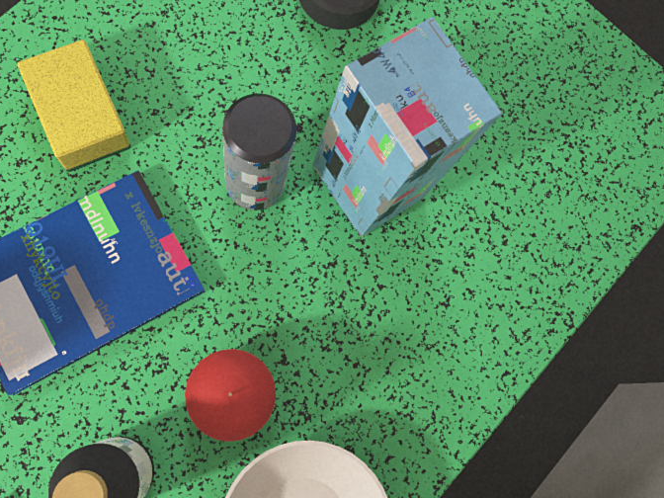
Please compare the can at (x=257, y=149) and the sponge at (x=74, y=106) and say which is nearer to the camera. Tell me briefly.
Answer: The can is closest.
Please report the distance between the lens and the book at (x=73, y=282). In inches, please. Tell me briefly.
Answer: Close to 22.1 in.
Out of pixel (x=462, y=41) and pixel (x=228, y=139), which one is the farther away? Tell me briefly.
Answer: I'd go with pixel (x=462, y=41).
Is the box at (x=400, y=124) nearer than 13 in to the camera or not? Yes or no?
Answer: no
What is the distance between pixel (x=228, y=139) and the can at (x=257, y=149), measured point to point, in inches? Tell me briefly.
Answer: Roughly 0.8 in in a straight line.
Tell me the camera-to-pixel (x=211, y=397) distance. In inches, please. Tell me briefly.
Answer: Close to 20.0 in.
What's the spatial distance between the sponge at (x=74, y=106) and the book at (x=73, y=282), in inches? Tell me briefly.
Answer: 5.8 in
